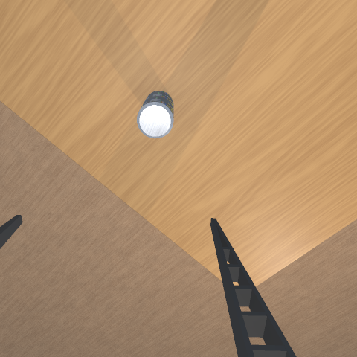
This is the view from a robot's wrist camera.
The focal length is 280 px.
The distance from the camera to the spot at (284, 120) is 21 in.
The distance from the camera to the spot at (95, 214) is 63 in.
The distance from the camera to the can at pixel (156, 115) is 16 in.
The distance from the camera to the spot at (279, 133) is 22 in.
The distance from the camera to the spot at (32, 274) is 70 in.
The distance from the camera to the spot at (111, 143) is 22 in.
